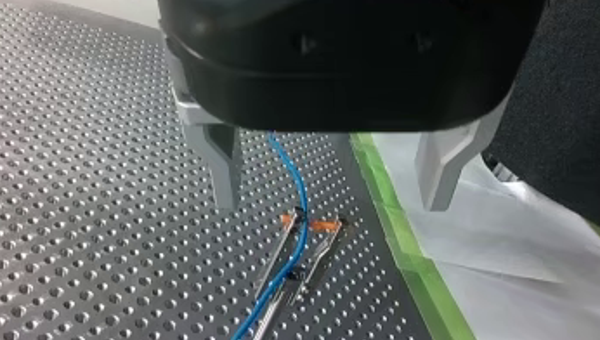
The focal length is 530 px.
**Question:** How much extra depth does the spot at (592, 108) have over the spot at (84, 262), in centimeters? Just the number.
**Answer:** 40.8

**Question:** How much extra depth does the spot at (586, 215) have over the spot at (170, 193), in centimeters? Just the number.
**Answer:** 33.5

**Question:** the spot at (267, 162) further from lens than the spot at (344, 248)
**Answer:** Yes

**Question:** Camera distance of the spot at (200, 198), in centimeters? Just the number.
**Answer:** 51.8

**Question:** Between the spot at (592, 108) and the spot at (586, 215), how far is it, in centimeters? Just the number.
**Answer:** 17.1

